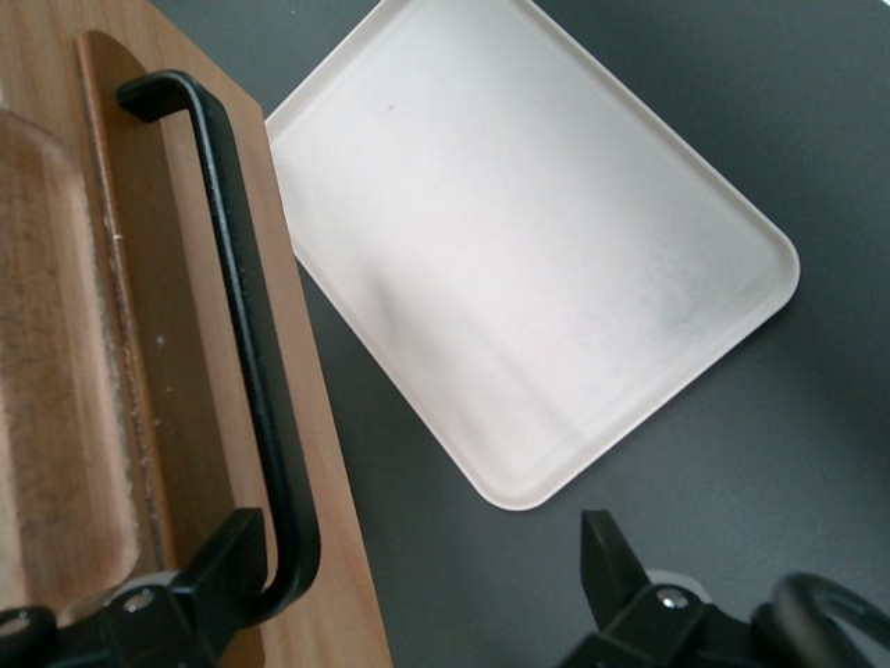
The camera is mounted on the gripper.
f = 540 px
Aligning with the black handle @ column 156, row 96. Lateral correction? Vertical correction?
Left: 94mm and up: 132mm
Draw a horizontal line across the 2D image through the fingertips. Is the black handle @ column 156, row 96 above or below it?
Above
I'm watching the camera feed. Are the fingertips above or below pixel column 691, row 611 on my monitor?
Above
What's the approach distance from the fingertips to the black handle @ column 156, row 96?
47mm
